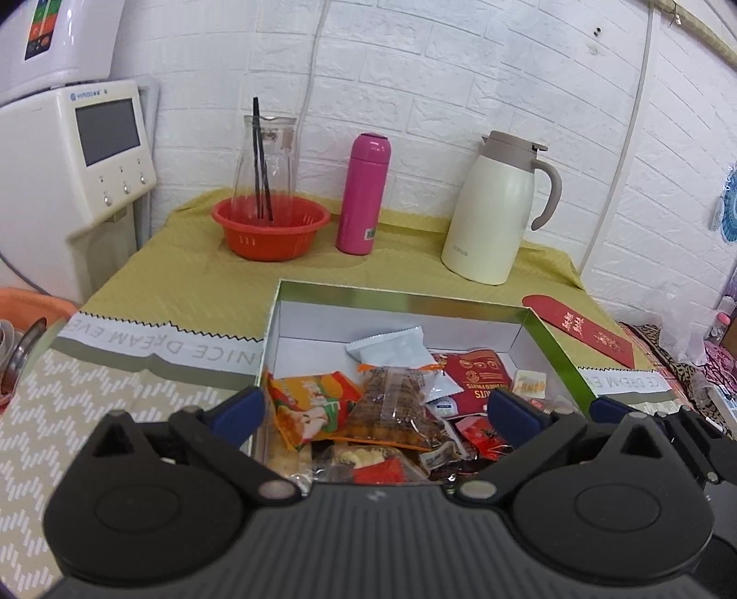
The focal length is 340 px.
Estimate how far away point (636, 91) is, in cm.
49.3
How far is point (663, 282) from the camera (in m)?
0.774
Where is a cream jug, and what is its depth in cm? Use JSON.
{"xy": [495, 200], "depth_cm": 51.9}
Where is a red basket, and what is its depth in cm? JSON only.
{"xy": [265, 244], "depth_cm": 45.9}
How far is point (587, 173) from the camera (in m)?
0.607
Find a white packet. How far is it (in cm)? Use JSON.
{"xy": [405, 350], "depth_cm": 32.4}
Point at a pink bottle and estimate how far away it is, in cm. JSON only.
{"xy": [372, 150], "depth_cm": 48.8}
